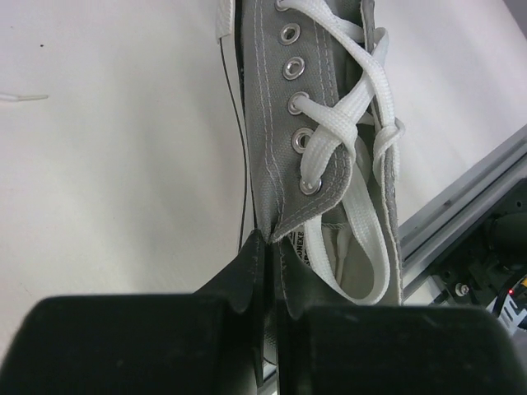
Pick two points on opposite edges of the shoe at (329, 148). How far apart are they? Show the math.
Actual span ≈ 5.8 cm
Edge pixels: (248, 163), (400, 136)
Apparent span = √((400 − 248)² + (163 − 136)²) = 154 px
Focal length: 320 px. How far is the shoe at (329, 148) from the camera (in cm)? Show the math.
Distance = focal length × actual span / apparent span = 320 × 5.8 / 154 = 12.1 cm
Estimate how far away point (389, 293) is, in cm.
13.1
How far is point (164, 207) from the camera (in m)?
0.26
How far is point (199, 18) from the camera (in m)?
0.30
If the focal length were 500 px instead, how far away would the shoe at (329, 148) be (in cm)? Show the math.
Distance = focal length × actual span / apparent span = 500 × 5.8 / 154 = 18.8 cm
